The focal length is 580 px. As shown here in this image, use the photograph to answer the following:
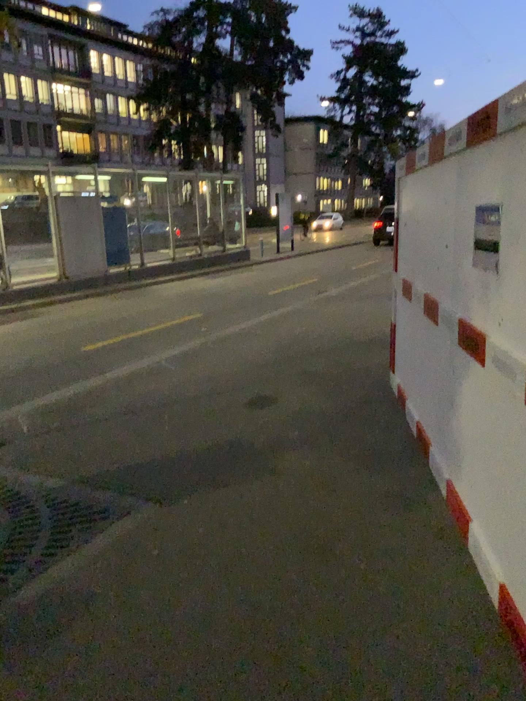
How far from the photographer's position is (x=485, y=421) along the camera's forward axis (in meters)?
2.65

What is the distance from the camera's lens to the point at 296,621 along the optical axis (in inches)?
97.0

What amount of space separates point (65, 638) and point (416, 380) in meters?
2.86

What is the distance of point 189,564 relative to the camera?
9.55 ft

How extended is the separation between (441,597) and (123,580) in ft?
4.85

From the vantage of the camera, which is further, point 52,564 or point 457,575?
point 52,564

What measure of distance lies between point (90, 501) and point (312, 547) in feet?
4.82

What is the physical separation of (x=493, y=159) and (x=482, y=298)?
0.61m

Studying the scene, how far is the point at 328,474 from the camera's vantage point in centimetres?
384

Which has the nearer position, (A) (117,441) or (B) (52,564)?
(B) (52,564)

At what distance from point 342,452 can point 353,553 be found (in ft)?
4.23

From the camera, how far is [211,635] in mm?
2408

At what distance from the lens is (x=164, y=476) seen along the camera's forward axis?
3914mm

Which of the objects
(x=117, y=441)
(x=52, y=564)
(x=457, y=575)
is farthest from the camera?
(x=117, y=441)

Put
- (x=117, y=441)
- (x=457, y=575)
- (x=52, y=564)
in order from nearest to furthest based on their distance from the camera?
(x=457, y=575) → (x=52, y=564) → (x=117, y=441)

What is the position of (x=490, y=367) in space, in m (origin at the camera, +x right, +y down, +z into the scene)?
(1.01, 0.11, 2.56)

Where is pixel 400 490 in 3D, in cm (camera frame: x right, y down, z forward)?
(85, 91, 357)

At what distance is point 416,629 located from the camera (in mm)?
2379

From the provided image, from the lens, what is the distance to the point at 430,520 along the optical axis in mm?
3209

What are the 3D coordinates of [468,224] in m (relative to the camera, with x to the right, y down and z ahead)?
(0.98, -0.56, 2.76)

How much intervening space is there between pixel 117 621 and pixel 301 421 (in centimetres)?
255

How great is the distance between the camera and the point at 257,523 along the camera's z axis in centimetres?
327
